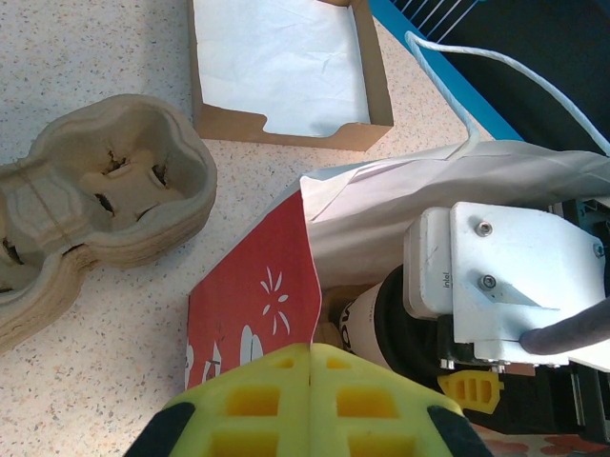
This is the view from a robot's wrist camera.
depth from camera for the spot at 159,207 0.247 m
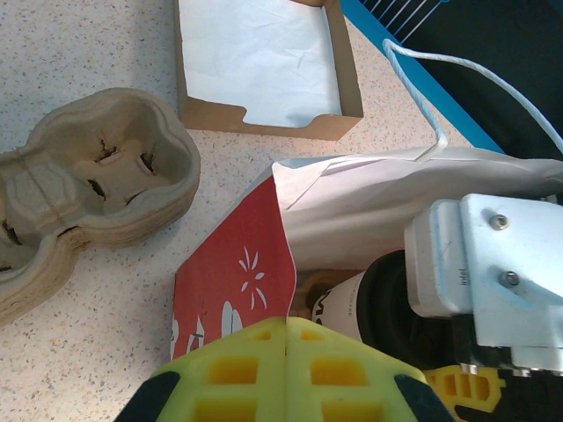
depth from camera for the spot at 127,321 0.299 m
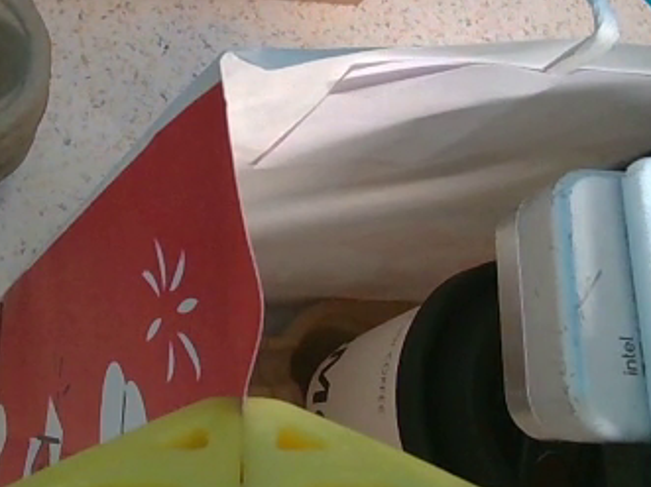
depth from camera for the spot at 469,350 0.213 m
